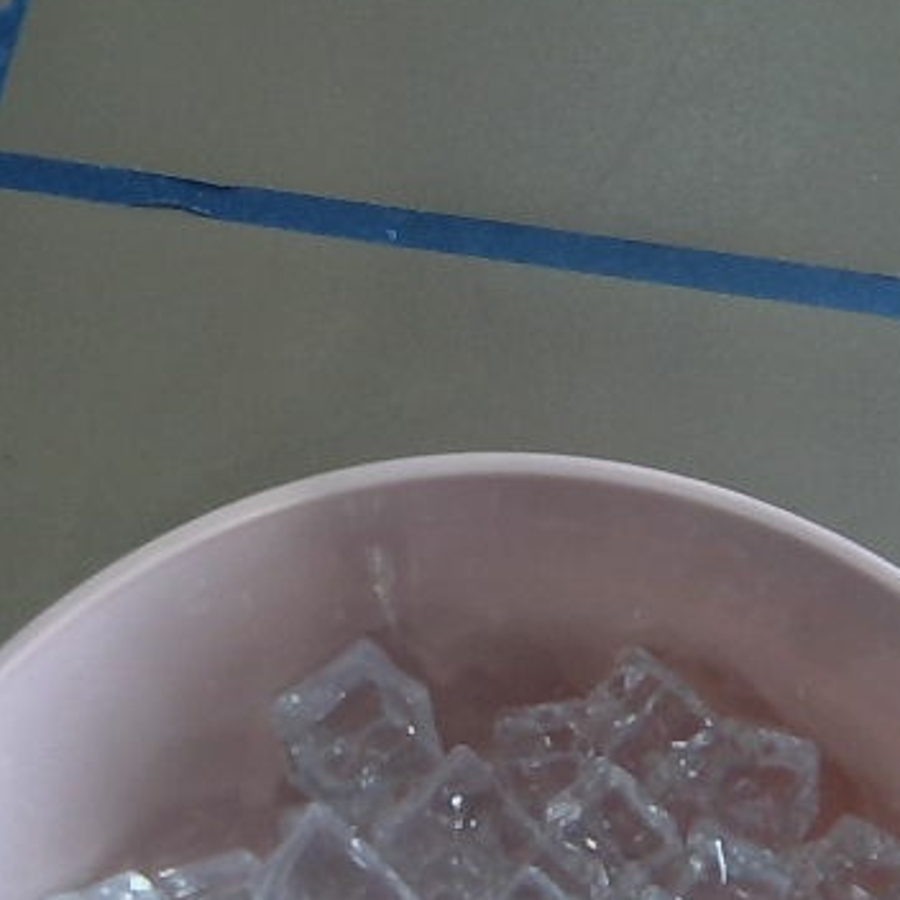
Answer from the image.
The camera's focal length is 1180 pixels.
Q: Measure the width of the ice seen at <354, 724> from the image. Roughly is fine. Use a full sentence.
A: The estimated width of the ice seen at <354, 724> is 29 mm.
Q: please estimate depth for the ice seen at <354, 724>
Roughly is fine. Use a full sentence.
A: The camera is separated from the ice seen at <354, 724> by 220 mm.
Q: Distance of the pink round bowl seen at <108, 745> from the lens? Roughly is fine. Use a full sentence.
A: The distance between the lens and the pink round bowl seen at <108, 745> is 199 mm.
